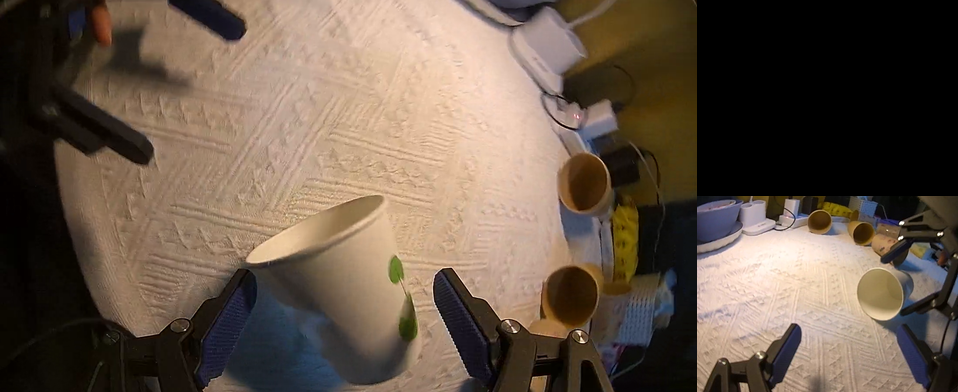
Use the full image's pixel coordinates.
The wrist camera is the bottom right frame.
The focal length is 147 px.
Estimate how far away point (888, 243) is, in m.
0.336
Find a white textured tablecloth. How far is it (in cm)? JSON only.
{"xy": [753, 289], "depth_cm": 17.7}
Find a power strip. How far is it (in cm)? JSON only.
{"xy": [800, 221], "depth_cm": 40.3}
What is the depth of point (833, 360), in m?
0.140
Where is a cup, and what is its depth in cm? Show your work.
Pixel: (881, 294)
Edges: (878, 320), (886, 269)
Span in pixels = sqrt((886 - 878)**2 + (320 - 269)**2) = 52 px
Physical span ~ 7.1 cm
Distance from the camera = focal length * physical span / span in pixels = 147 * 7.1 / 52 = 20.1 cm
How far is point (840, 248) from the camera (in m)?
0.358
